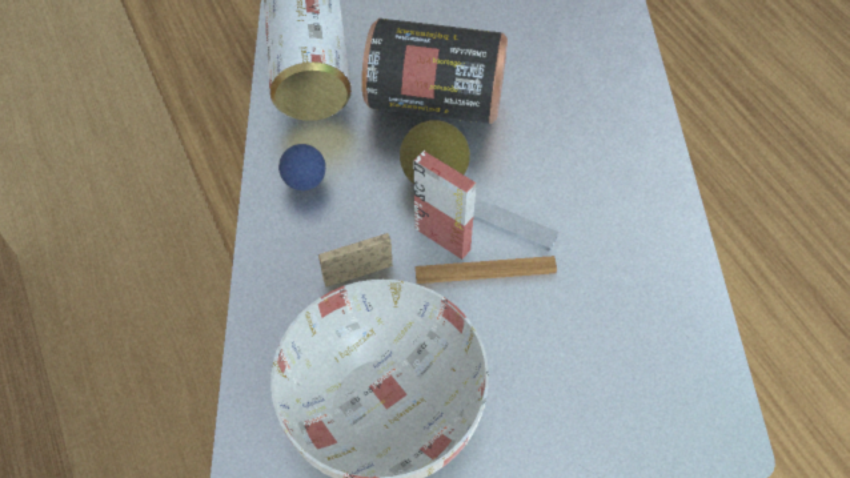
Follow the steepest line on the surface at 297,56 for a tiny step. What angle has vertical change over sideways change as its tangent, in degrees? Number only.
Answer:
11
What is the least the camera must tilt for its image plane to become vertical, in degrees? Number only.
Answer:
56
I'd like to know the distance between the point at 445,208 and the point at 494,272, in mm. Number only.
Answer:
64
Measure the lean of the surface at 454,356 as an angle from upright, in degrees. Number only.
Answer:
36
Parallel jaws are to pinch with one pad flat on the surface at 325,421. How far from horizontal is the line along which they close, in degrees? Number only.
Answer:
55
